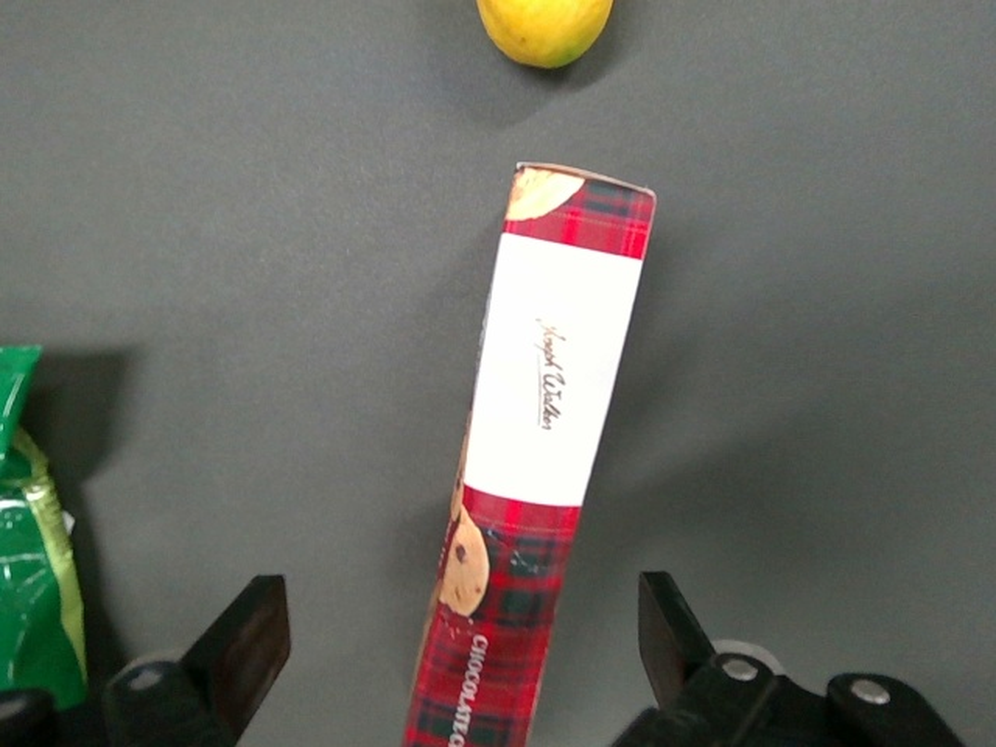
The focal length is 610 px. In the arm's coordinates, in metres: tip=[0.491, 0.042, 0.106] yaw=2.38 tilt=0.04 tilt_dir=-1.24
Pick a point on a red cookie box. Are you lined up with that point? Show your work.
Red cookie box: at (551, 389)
Where the gripper would land: (463, 548)
Error right in the picture ≈ 0.026 m
Error up in the picture ≈ 0.048 m
Picture right, in the arm's axes = (cos(yaw), sin(yaw)) = (cos(2.38), sin(2.38)) = (-0.724, 0.690)
Picture up, in the arm's axes = (-sin(yaw), cos(yaw)) = (-0.690, -0.724)
Move = error right × picture right + error up × picture up = 0.026 × (-0.724, 0.690) + 0.048 × (-0.690, -0.724) = (-0.052, -0.017) m
Goal = tip + move = (0.491, 0.042) + (-0.052, -0.017) = (0.439, 0.025) m
Length of the move = √((-0.052)² + (-0.017)²) = 0.055 m
Lined up (within 0.02 m)? 0.055 ≥ 0.02, so no
